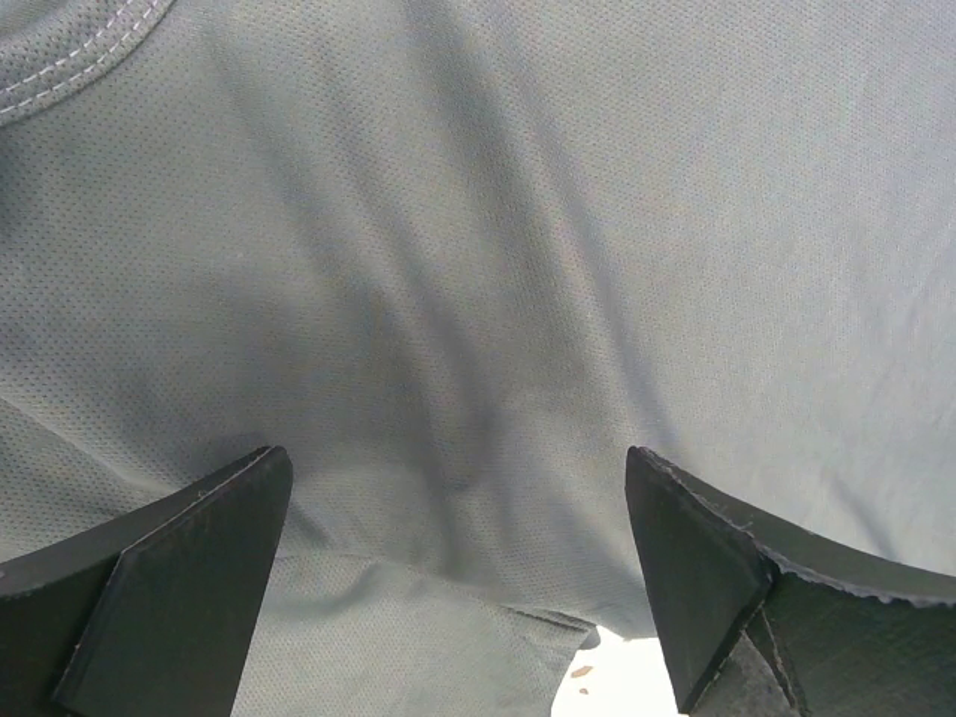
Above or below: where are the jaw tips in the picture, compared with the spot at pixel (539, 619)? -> Above.
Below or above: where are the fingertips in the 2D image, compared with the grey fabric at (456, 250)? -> Below.
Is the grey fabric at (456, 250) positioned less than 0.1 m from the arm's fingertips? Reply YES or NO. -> YES.
